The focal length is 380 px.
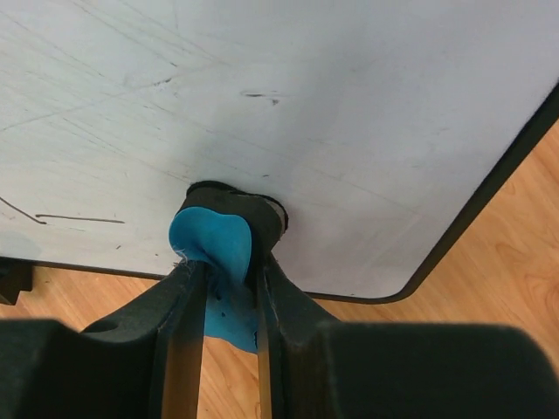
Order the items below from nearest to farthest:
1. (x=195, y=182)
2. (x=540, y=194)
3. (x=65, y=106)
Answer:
(x=65, y=106), (x=195, y=182), (x=540, y=194)

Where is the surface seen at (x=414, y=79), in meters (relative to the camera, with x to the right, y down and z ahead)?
(0.034, -0.033, 0.099)

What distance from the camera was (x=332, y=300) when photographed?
23.0cm

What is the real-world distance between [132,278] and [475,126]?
0.658ft

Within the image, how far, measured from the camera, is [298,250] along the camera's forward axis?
0.560ft

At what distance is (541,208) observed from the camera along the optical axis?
0.234 metres

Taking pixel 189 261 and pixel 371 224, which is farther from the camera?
pixel 371 224

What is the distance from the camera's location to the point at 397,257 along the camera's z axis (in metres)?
0.170

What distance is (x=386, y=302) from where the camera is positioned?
0.209m

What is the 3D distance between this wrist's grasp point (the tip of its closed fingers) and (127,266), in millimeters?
83

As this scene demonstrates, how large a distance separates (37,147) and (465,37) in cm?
13.6

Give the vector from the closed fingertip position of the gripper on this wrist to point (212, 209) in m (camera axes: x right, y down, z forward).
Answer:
(-0.003, -0.019, -0.030)

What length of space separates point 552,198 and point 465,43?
0.620 feet

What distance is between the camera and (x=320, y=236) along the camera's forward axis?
0.526 ft

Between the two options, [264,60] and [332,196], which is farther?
[332,196]

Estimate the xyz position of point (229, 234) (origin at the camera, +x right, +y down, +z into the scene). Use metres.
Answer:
(-0.016, 0.008, 0.116)

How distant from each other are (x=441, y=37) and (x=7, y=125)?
0.134m

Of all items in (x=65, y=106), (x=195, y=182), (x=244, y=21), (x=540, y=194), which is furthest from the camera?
(x=540, y=194)

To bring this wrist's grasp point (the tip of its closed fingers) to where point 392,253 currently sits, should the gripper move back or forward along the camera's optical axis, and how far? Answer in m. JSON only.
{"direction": "forward", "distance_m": 0.019}

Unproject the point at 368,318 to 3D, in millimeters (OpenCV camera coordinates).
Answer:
(53, 65, 231)

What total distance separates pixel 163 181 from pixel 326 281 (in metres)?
0.100

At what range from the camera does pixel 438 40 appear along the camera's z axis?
0.090 meters

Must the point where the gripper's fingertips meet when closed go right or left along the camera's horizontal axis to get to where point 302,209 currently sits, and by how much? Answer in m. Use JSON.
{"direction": "right", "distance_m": 0.027}

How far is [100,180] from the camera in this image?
0.139 m

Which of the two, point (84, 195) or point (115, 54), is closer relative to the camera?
point (115, 54)

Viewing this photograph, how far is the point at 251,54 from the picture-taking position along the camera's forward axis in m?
0.096

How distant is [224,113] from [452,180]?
77mm
